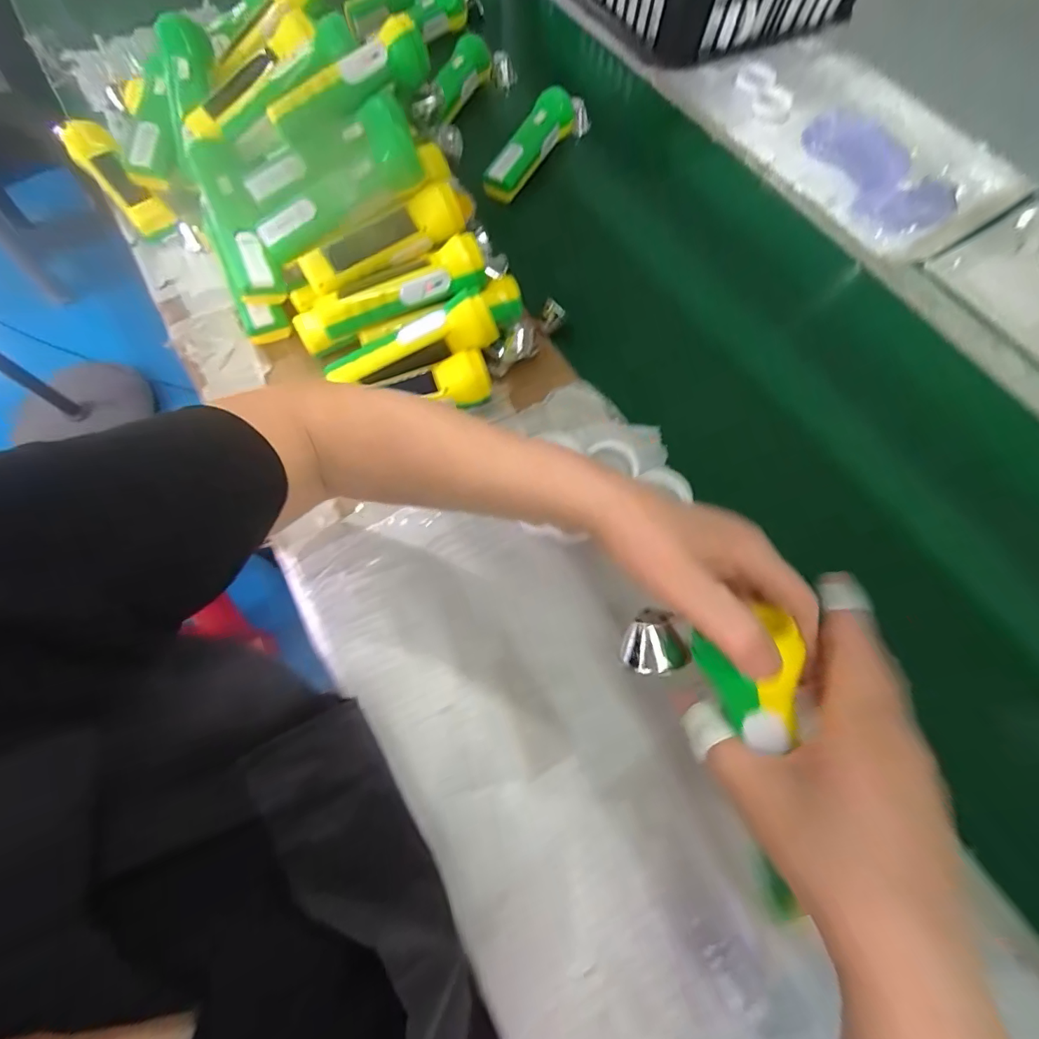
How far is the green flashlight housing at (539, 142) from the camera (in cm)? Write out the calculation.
Endpoints: (577, 96), (500, 202)
Real size ~ 16.9 cm
Apparent size = sqrt((577 - 500)**2 + (202 - 96)**2) = 131 px
Focal length ~ 460 px
Distance = focal length * real size / apparent size = 460 * 16.9 / 131 = 59.3 cm
